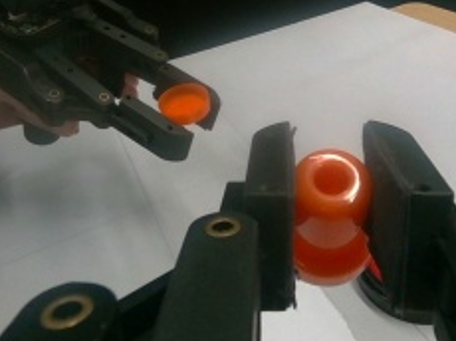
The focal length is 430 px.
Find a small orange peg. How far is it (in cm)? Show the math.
Position in the image: (185, 100)
Edge pixels: (159, 104), (209, 104)
Span in pixels = 209 − 159 = 50 px
Real span ≈ 2.6 cm
Distance from the camera = focal length × real span ÷ span in pixels = 430 × 2.6 ÷ 50 = 22.4 cm
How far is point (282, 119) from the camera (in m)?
0.39
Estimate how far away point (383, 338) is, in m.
0.21
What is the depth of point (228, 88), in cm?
45.0
